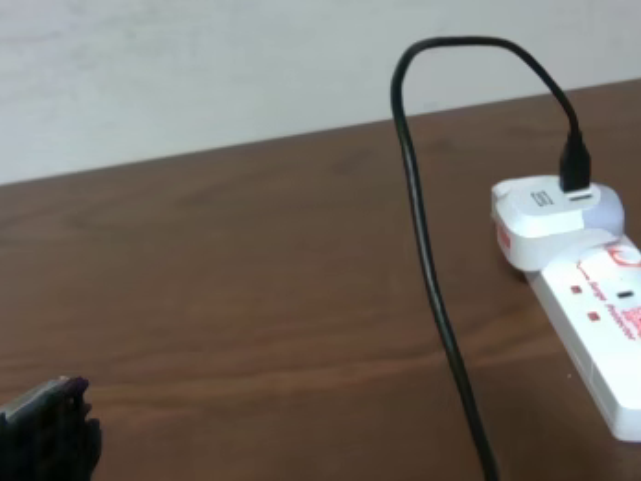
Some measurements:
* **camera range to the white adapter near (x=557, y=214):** 318mm.
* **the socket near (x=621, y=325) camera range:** 283mm.
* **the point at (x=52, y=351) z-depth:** 407mm.
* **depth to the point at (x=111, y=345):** 399mm.
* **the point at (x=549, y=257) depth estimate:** 326mm.
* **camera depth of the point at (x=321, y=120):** 615mm.
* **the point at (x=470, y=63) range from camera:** 581mm.
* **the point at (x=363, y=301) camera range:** 382mm.
